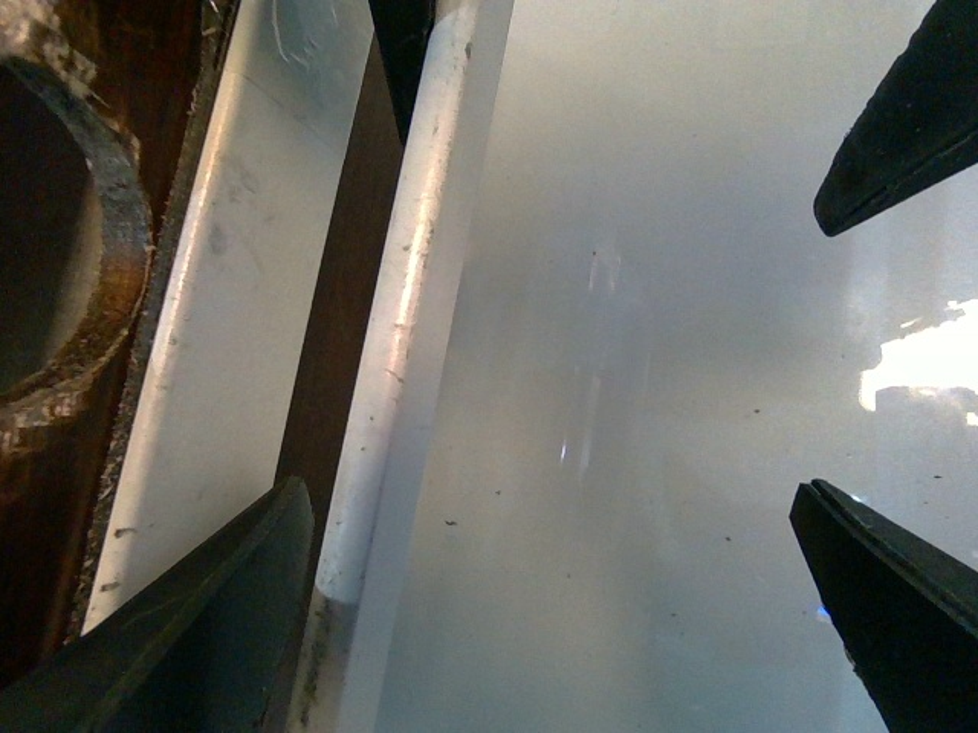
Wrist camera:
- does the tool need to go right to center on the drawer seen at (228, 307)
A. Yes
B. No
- B. No
